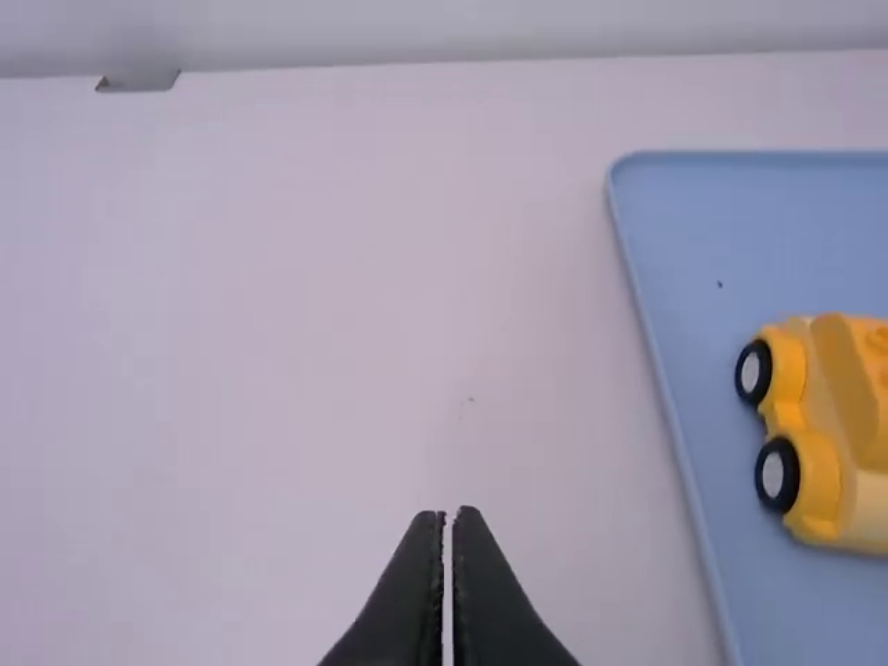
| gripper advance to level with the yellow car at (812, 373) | 114 millimeters. |
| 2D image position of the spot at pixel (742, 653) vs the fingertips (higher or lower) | Lower. |
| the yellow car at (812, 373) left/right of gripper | Right. |
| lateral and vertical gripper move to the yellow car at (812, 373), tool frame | 142 millimeters to the right, 31 millimeters down. |
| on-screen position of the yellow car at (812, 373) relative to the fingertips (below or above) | Above. |
